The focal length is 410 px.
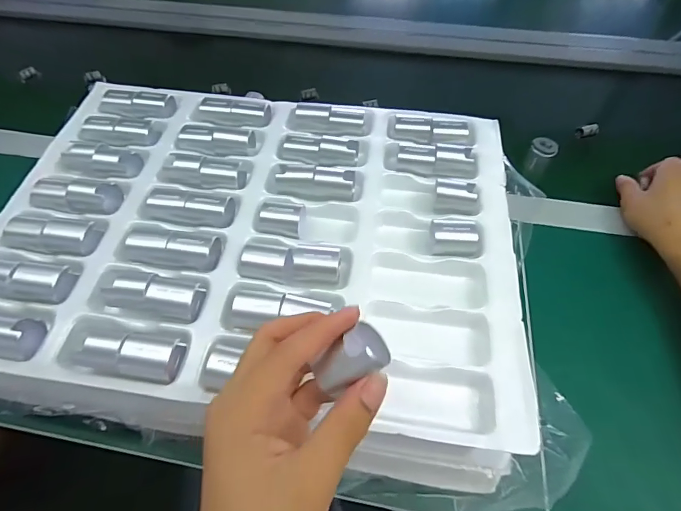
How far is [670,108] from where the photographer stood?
883mm

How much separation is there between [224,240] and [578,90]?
110.4 cm

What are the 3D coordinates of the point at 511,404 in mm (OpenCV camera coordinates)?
(112, 97, 284)

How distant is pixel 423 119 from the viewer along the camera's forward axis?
0.407 m

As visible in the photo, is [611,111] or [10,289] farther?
[611,111]

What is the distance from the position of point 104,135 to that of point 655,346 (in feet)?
1.981

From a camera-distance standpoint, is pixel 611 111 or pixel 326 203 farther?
pixel 611 111

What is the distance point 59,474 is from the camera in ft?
3.198

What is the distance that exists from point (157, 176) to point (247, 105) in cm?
11.9

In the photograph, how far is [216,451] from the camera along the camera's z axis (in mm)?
212

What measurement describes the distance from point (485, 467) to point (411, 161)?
9.94 inches

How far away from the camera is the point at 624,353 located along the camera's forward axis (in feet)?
1.539

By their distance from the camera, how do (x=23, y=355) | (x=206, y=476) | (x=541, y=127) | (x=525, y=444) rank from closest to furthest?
1. (x=206, y=476)
2. (x=525, y=444)
3. (x=23, y=355)
4. (x=541, y=127)

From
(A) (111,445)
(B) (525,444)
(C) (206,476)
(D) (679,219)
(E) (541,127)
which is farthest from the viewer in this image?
(E) (541,127)

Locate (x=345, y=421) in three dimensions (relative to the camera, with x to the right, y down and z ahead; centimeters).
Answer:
(0.2, 8.2, 21.6)

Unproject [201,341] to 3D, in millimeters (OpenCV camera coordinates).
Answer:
(-101, 61, 307)

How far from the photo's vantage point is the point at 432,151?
384 millimetres

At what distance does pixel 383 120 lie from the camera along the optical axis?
42.4 centimetres

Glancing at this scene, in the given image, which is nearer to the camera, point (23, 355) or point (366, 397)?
point (366, 397)

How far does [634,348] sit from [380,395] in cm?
37.3

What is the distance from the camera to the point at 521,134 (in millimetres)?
1300

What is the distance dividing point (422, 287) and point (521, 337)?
79 mm

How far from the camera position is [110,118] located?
41.1 centimetres
